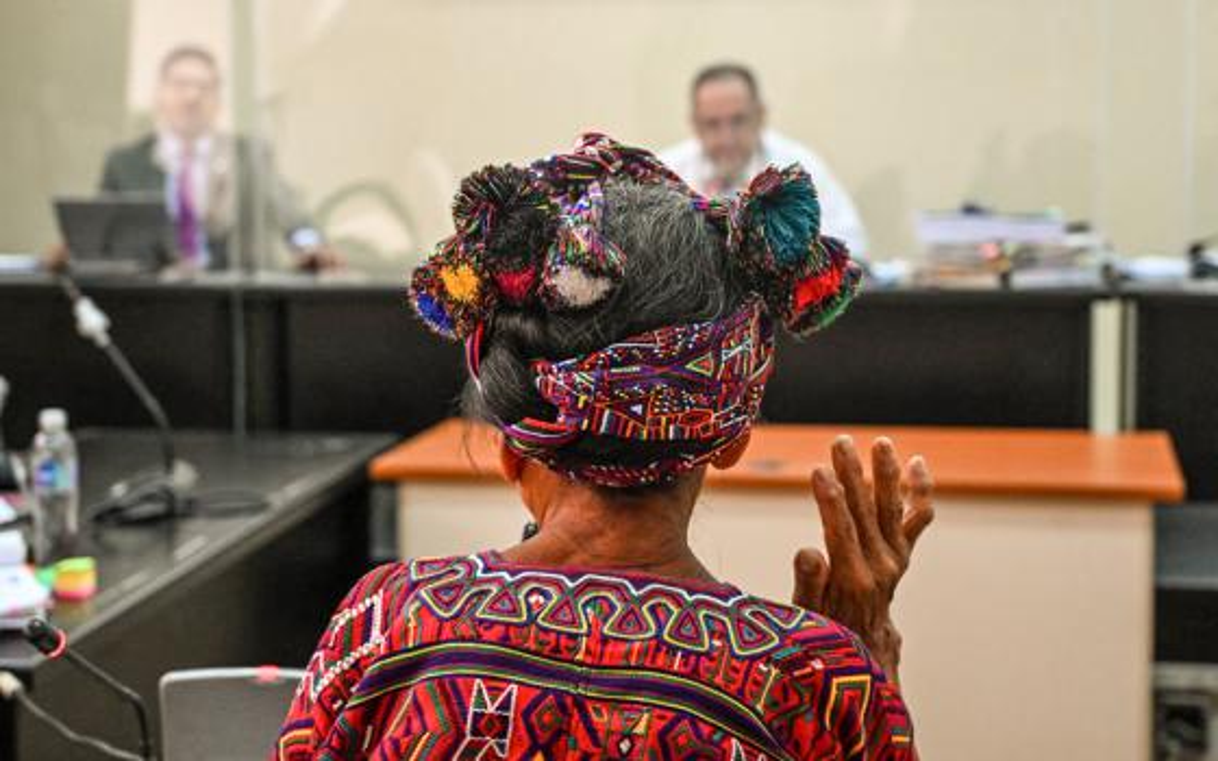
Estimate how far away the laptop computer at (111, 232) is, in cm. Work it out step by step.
Endpoints: (60, 232), (170, 232)
Real size ≈ 28.9 cm
Size in the image = 170 − 60 = 110 px
Focal length ≈ 1640 px
Depth = focal length × real size / size in the image = 1640 × 28.9 / 110 = 430.9 cm
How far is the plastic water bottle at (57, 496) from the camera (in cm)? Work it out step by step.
Endpoints: (53, 407), (53, 562)
Real size ≈ 25.7 cm
Size in the image = 562 − 407 = 155 px
Depth = focal length × real size / size in the image = 1640 × 25.7 / 155 = 271.9 cm
